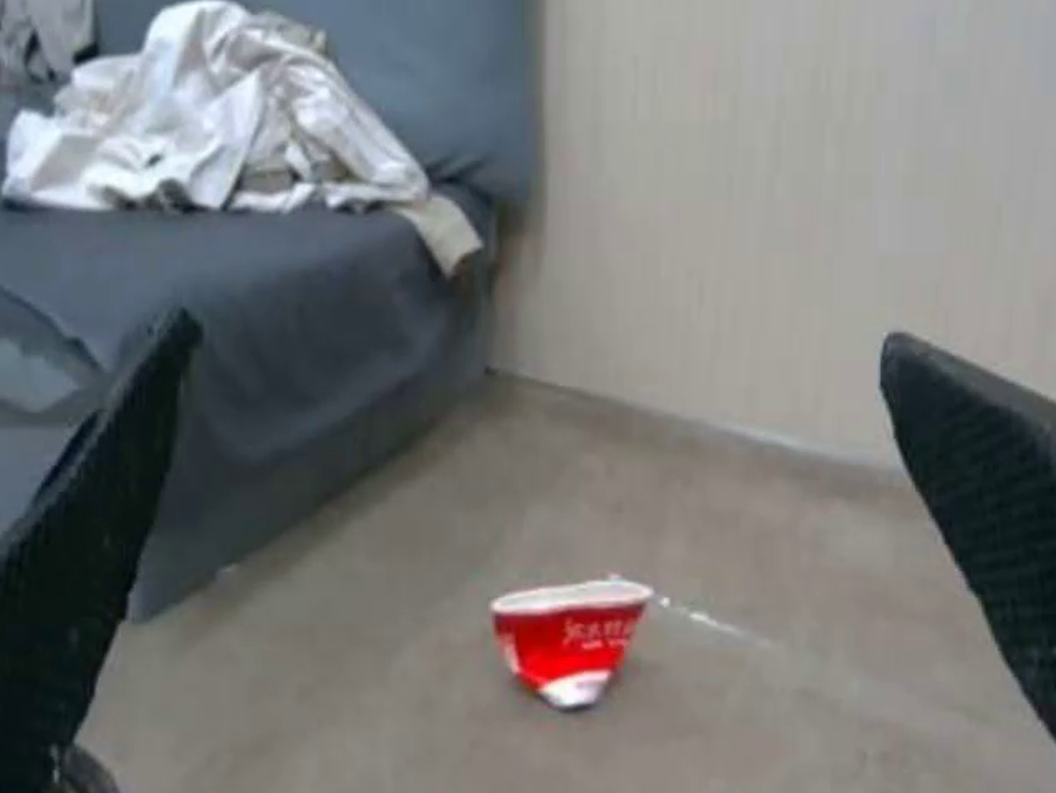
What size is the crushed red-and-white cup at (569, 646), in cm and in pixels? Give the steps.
Physical size ~ 12.2 cm
Opposite edges: (504, 656), (630, 638)
Size in the image = sqrt((630 - 504)**2 + (656 - 638)**2) = 127 px
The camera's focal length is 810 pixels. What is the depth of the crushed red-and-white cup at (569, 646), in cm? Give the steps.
Depth = focal length * physical size / size in the image = 810 * 12.2 / 127 = 77.8 cm
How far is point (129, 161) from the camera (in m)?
1.10
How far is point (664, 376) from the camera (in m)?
1.29
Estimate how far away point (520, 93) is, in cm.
123.8
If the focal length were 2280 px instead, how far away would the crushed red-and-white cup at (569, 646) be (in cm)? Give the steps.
Depth = focal length * physical size / size in the image = 2280 * 12.2 / 127 = 219.0 cm
